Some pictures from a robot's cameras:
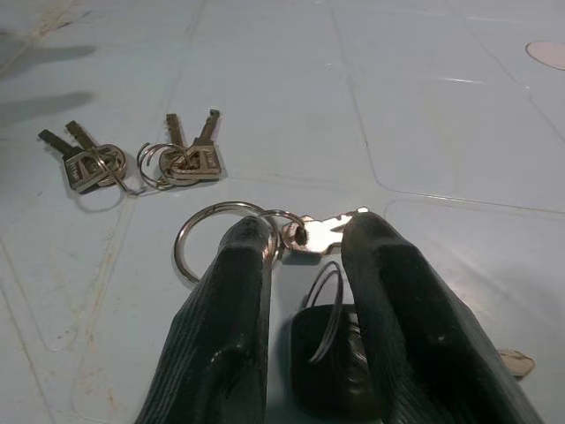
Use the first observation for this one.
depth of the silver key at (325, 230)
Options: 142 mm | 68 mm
142 mm
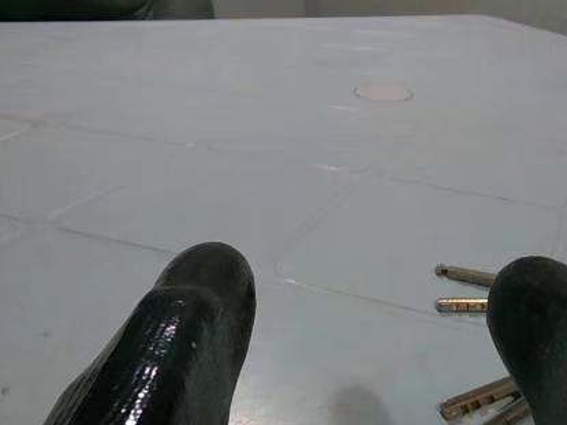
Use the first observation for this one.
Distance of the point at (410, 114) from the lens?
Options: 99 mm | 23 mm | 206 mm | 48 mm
206 mm
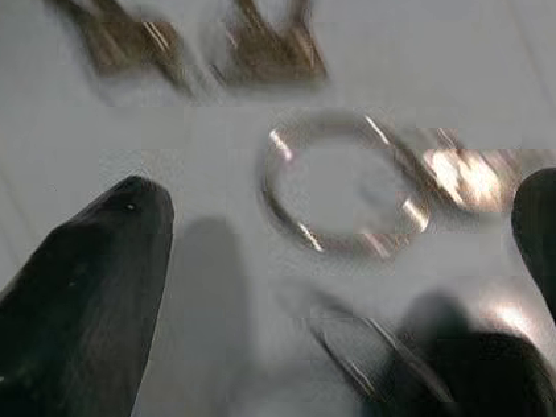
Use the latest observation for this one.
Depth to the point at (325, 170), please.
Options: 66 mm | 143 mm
143 mm
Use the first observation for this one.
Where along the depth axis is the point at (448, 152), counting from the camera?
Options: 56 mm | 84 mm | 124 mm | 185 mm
185 mm
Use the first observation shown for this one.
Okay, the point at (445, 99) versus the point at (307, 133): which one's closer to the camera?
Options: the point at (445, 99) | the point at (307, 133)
the point at (307, 133)
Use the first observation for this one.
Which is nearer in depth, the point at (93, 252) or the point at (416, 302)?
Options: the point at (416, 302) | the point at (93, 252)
the point at (416, 302)
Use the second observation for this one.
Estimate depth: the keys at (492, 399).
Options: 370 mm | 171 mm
171 mm
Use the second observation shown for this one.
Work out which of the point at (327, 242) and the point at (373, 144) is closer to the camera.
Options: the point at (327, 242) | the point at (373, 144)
the point at (327, 242)
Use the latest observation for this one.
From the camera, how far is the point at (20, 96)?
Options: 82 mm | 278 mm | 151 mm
151 mm
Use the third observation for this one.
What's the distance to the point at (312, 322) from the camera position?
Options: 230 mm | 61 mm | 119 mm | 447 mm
119 mm
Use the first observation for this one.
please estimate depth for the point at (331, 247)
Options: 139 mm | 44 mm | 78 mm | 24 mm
139 mm
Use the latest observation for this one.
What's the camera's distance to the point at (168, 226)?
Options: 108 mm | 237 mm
108 mm
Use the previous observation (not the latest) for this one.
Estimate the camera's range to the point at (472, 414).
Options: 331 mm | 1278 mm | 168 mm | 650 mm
168 mm
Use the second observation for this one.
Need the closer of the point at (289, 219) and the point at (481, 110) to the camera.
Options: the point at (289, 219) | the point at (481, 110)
the point at (289, 219)
